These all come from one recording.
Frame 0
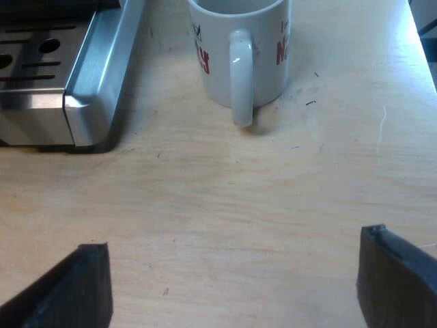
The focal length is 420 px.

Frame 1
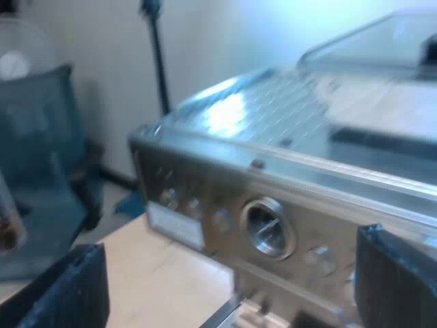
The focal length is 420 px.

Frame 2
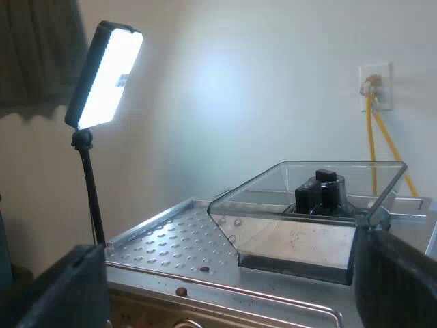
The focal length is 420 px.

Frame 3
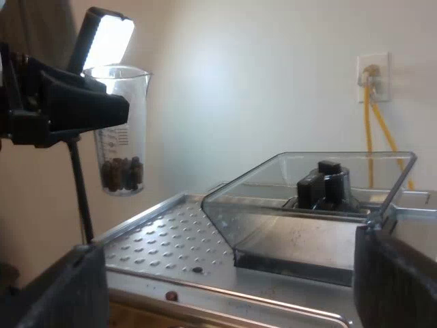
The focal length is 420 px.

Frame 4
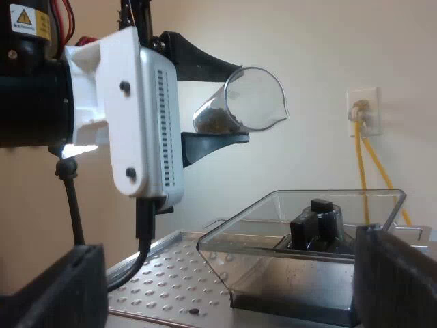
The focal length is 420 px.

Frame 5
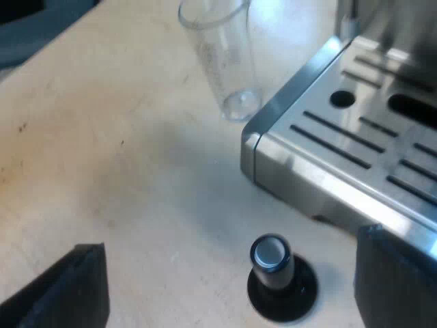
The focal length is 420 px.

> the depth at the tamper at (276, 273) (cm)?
~24.7 centimeters.
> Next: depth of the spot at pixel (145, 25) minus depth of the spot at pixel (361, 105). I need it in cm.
~21.4 centimeters.
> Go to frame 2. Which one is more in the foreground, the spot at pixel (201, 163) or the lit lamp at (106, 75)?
The lit lamp at (106, 75).
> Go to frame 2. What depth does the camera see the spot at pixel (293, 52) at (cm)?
~115.5 centimeters.
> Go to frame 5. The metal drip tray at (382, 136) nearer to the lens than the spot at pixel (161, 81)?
Yes.
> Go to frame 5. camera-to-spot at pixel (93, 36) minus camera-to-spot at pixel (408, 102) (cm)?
~23.4 centimeters.
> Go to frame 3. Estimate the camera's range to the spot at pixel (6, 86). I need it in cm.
~29.4 centimeters.
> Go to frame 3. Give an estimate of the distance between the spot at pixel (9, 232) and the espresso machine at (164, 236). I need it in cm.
~192.9 centimeters.
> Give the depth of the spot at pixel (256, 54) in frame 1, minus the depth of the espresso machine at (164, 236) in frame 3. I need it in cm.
90.3 centimeters.
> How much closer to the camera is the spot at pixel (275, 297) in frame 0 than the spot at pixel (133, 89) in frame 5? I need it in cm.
19.0 centimeters.
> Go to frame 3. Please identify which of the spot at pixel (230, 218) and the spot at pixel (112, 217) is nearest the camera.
The spot at pixel (230, 218).
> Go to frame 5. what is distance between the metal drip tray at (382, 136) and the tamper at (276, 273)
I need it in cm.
~12.2 centimeters.
